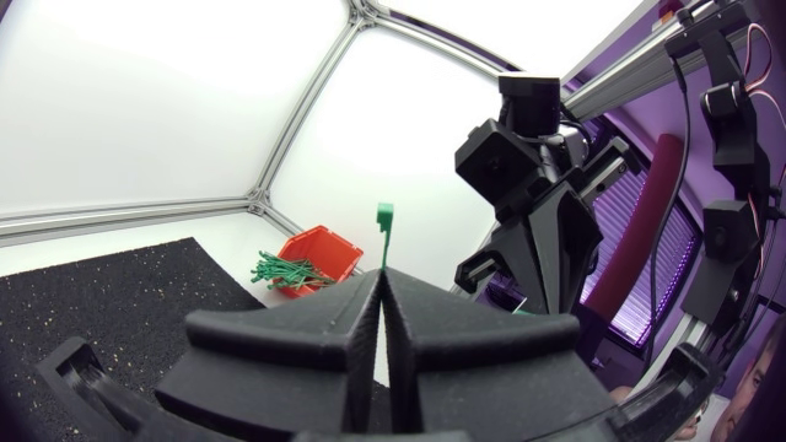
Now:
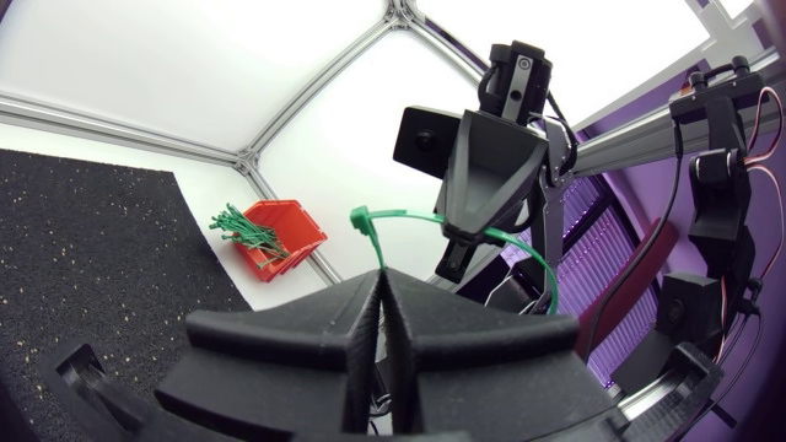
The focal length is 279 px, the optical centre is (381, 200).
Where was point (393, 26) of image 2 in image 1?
[360, 27]
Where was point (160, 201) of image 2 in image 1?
[191, 271]
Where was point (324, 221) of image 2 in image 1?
[356, 237]
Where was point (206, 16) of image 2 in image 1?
[177, 72]
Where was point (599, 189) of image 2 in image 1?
[599, 124]
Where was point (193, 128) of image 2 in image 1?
[197, 186]
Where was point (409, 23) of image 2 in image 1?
[375, 20]
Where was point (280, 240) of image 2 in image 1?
[317, 268]
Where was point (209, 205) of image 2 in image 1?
[239, 258]
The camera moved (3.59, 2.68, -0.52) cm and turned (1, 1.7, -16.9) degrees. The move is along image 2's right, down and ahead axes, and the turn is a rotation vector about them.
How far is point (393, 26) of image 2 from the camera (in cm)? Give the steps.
In image 1: (360, 27)
Lens distortion: too large to triangulate
Estimated depth ≈ 79.0 cm
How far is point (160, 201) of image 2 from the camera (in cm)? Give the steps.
In image 1: (191, 271)
Lens distortion: too large to triangulate
Estimated depth ≈ 42.2 cm
